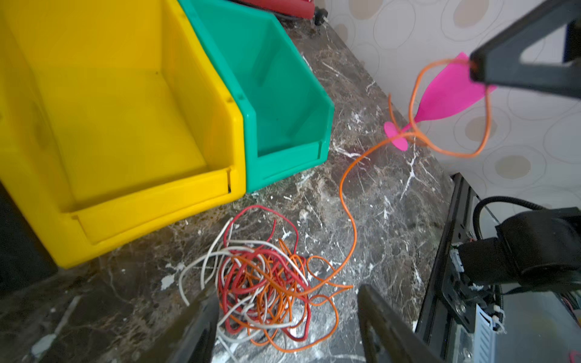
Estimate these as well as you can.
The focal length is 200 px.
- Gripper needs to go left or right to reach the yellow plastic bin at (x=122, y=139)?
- left
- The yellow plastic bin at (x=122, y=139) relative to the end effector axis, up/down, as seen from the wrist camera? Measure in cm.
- 3.8 cm up
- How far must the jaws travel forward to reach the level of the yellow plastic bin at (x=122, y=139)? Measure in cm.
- 11.3 cm
